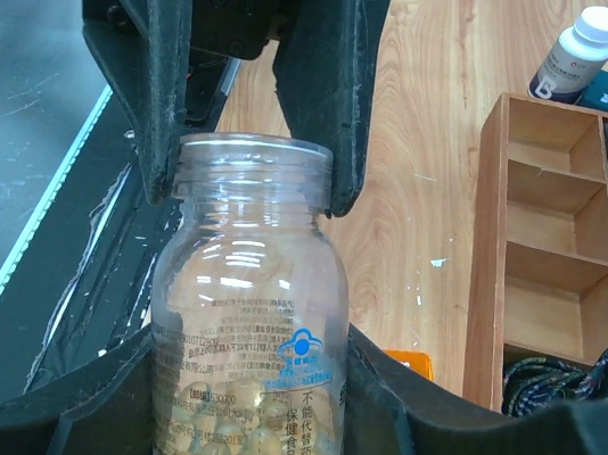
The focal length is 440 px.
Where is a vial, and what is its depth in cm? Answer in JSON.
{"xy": [583, 48], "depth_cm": 41.6}
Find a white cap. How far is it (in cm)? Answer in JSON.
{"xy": [600, 23], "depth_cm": 40.2}
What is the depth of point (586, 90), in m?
0.452
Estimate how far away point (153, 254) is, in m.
0.373
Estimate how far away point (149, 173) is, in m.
0.104
